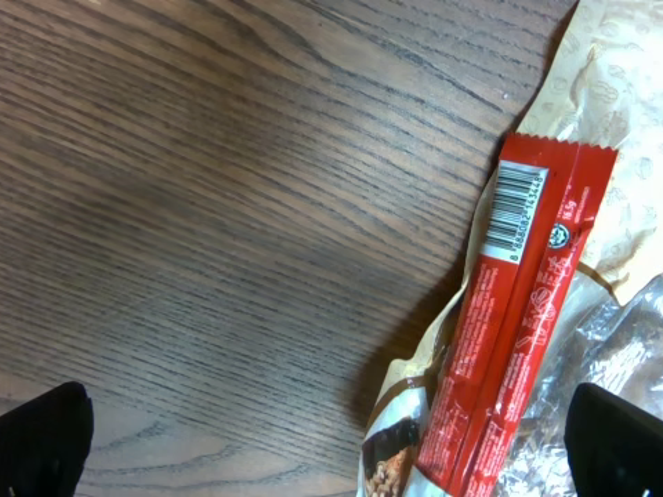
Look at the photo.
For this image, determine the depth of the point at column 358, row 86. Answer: About 0.150 m.
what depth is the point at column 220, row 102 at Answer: About 0.149 m.
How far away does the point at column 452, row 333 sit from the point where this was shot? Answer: About 0.165 m.
